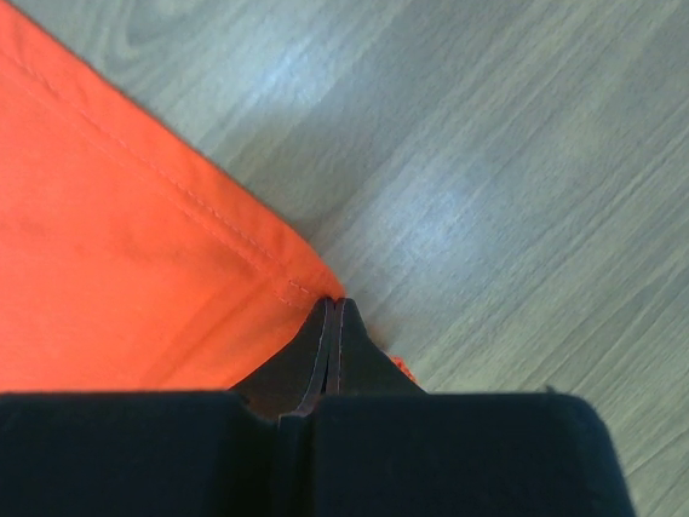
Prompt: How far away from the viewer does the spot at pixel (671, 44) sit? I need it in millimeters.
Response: 175 millimeters

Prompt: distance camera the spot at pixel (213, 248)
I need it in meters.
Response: 0.173 meters

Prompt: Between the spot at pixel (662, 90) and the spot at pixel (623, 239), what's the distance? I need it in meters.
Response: 0.060 meters

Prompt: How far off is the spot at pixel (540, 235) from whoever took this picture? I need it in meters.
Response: 0.188 meters

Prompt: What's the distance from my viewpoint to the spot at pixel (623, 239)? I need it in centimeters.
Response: 19.2 centimeters

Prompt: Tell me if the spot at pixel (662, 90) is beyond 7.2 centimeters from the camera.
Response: yes

